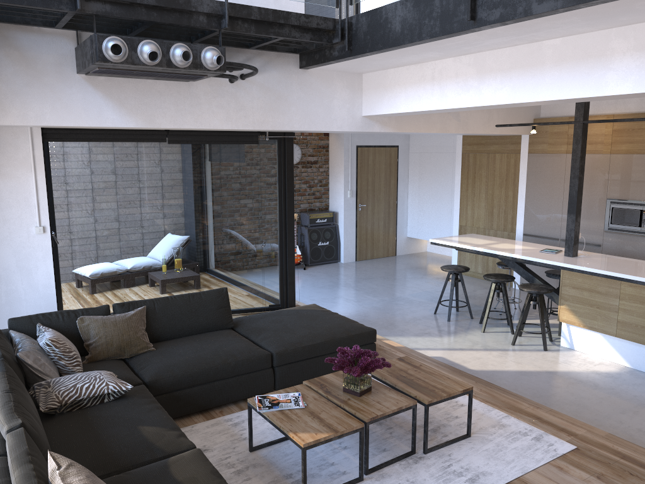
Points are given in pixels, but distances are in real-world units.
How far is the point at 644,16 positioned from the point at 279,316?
138 inches

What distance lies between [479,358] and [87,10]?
454 cm

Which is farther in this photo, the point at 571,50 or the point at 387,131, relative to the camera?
the point at 387,131

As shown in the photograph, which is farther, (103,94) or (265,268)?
(265,268)

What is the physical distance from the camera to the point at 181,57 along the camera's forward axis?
419cm

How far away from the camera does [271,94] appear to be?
5.53 meters

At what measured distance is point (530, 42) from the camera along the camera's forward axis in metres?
4.32

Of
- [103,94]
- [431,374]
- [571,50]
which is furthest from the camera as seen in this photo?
[103,94]

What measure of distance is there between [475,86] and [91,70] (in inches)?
125

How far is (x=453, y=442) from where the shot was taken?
356cm

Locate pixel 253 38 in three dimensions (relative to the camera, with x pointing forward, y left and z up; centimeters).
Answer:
(496, 61, 188)

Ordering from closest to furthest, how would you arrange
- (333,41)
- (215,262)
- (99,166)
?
(333,41) < (99,166) < (215,262)

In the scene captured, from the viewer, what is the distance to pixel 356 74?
606 cm

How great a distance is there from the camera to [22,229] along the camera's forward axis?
483 centimetres

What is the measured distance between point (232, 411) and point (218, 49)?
2.79m

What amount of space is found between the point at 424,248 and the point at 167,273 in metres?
6.43

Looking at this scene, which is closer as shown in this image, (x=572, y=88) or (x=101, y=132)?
(x=572, y=88)

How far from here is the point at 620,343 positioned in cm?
539

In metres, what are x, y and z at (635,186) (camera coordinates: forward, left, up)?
(6.76, -3.78, 0.77)

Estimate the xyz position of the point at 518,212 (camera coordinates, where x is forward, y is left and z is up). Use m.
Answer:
(8.18, -2.87, 0.55)

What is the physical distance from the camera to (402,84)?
5.60 m

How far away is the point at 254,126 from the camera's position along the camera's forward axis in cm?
548

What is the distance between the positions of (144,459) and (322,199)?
25.9 feet
